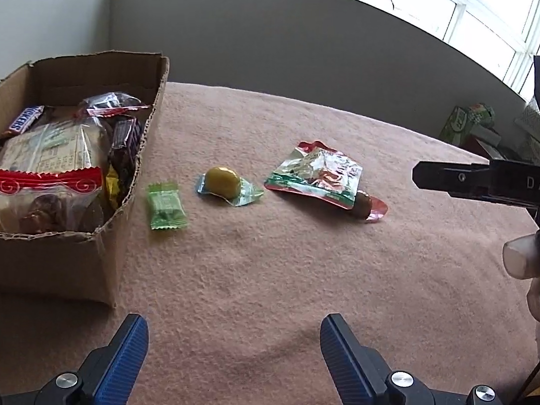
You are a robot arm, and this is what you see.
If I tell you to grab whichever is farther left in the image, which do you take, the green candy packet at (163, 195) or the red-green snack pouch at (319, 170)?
the green candy packet
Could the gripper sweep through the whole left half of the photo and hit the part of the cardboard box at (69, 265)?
yes
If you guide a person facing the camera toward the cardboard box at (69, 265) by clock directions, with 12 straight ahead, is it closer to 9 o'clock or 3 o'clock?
3 o'clock
